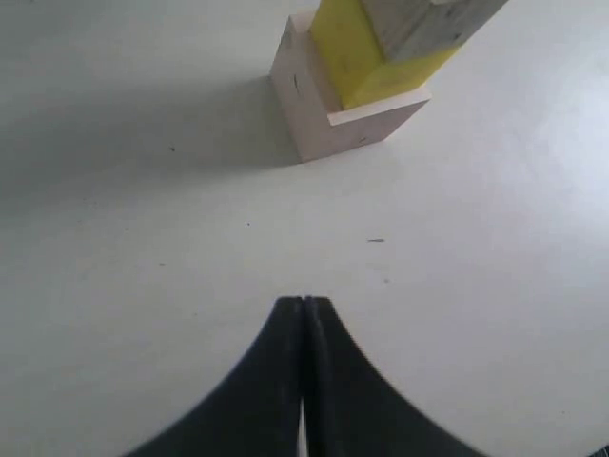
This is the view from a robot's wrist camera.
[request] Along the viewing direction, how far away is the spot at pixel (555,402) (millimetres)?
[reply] 383 millimetres
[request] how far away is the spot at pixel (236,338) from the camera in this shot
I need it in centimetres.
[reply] 33.4 centimetres
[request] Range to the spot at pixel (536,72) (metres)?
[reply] 0.465 metres
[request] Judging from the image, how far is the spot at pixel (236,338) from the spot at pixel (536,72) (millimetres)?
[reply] 380 millimetres
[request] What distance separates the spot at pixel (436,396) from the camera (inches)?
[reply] 14.2 inches
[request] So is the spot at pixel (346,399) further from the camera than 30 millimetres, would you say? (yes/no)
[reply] yes
